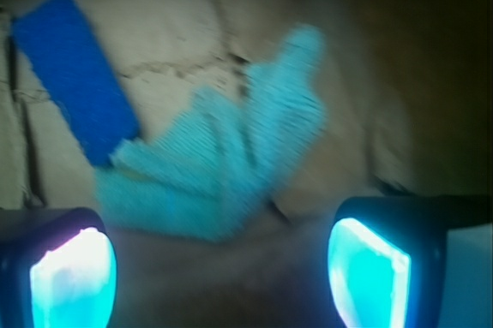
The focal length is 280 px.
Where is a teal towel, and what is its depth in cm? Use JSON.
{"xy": [195, 182], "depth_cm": 11.8}
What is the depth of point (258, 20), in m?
0.12
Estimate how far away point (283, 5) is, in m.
0.12
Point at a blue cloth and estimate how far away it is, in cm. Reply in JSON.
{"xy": [54, 36], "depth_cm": 11.3}
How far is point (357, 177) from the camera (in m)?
0.12
